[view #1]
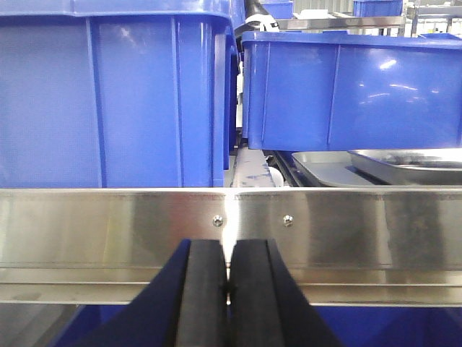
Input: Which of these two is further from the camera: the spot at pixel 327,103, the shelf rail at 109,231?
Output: The spot at pixel 327,103.
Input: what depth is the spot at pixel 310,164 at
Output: 49.3 centimeters.
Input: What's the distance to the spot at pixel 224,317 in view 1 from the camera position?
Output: 8.0 centimeters.
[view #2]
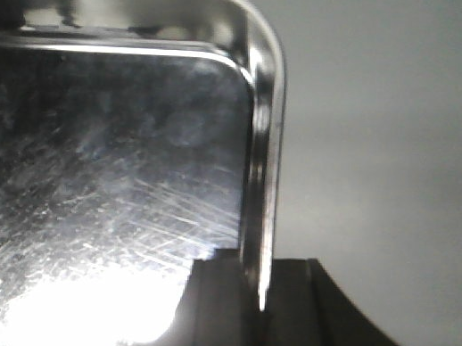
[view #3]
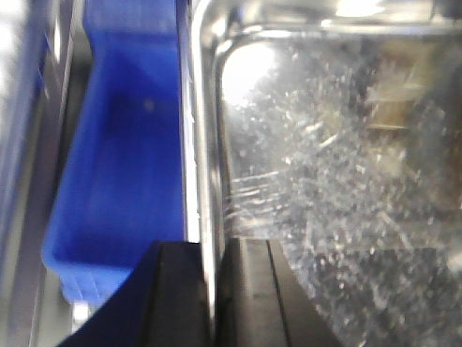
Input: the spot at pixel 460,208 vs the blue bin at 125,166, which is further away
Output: The blue bin at 125,166.
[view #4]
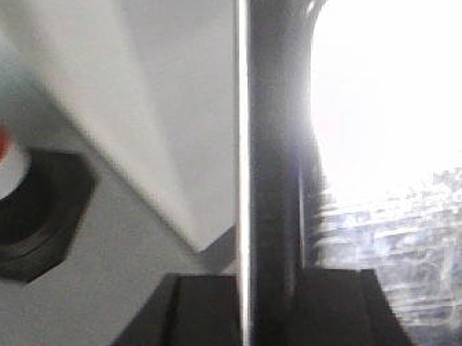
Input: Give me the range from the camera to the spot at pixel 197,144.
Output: 92.6 centimeters.
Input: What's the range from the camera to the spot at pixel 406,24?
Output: 16.8 centimeters.
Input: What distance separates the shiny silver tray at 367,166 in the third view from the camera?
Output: 20.1 centimeters.
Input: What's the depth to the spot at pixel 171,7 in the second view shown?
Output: 15.4 centimeters.
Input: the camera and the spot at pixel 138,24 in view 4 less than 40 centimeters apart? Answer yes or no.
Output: No.
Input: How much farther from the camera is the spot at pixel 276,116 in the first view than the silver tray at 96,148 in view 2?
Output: 36.7 centimeters.
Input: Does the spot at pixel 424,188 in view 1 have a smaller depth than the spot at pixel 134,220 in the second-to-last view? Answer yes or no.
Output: Yes.
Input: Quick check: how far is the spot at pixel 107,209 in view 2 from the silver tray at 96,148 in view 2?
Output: 2.4 centimeters.
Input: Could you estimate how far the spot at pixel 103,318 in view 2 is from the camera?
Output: 16.6 centimeters.
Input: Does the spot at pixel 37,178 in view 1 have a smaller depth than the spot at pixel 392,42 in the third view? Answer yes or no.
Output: No.
